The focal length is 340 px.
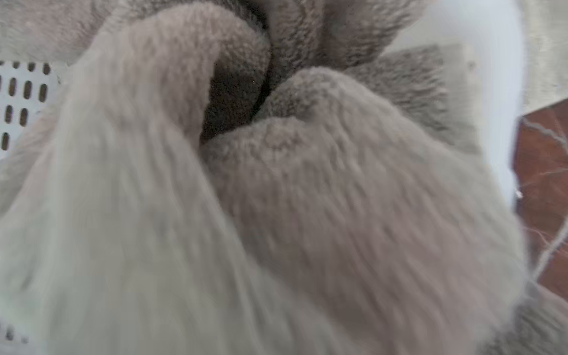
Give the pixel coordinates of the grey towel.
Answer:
(252,208)

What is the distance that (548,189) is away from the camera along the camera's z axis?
0.718 ft

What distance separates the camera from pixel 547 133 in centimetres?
21.4

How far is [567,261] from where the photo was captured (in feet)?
0.74

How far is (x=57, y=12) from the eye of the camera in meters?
0.09

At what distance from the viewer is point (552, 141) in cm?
21.5

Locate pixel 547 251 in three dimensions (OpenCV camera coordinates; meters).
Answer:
(0.162, 0.041, 0.224)

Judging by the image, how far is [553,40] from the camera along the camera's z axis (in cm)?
17.2

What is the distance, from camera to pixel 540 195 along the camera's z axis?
219 millimetres

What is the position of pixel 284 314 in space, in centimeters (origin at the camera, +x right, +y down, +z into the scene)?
(0.0, 1.9, 5.4)

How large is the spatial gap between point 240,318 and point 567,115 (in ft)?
0.81

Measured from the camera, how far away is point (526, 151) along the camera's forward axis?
0.21 meters
